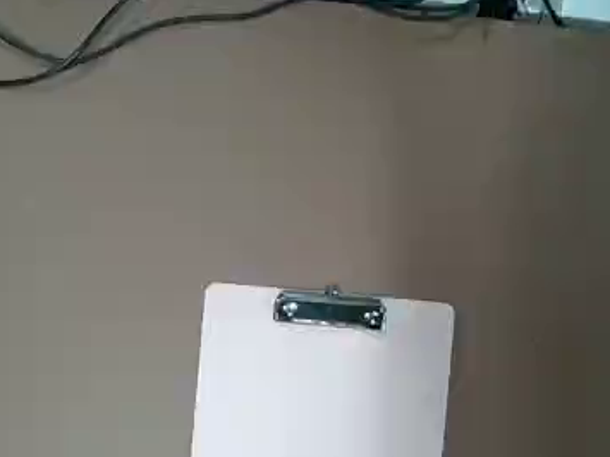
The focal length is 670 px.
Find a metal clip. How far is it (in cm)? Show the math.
Pixel: (335, 310)
Endpoints: (276, 301), (385, 311)
Apparent size = √((385 - 276)² + (311 - 301)²) = 109 px
Actual size ≈ 9.7 cm
Distance = focal length × actual size / apparent size = 670 × 9.7 / 109 = 59.6 cm
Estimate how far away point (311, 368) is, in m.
0.596
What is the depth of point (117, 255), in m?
0.589
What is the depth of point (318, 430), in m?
0.596
